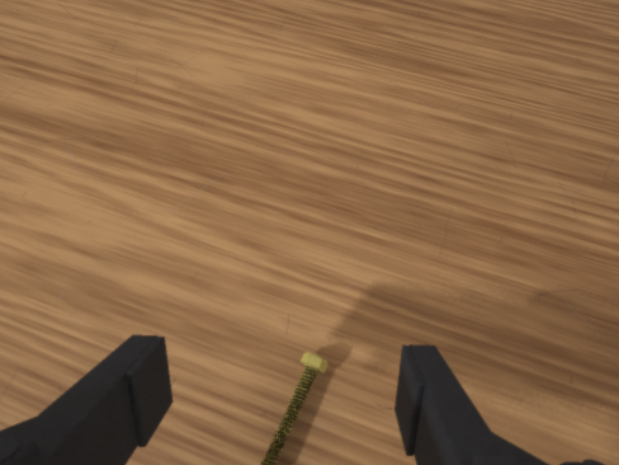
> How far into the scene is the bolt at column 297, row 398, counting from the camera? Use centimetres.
The bolt at column 297, row 398 sits about 12.4 cm away.
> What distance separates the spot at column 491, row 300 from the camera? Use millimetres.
Roughly 151 mm.
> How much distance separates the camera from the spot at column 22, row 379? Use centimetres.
Maybe 13.7 cm.
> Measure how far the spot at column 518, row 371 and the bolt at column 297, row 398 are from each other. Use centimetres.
Straight line: 9.2 cm.
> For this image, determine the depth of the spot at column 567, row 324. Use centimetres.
I'd estimate 14.5 cm.
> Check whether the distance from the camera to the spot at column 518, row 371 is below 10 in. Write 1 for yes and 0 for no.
1
